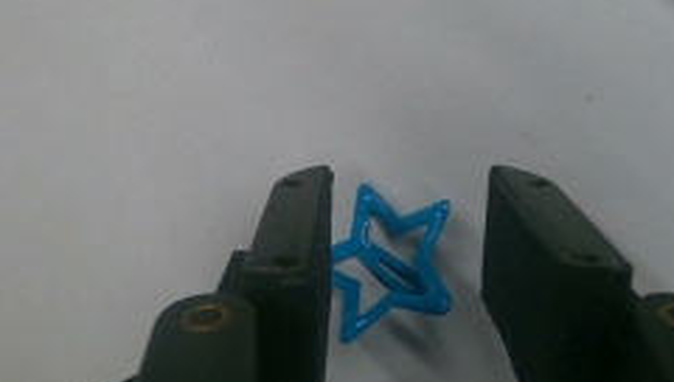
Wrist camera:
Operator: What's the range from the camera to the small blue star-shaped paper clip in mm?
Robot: Around 118 millimetres
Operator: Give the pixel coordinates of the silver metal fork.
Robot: I can't see the silver metal fork here.
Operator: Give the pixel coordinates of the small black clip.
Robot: I can't tell, because I don't see any small black clip.
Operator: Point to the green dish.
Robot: I can't spot any green dish.
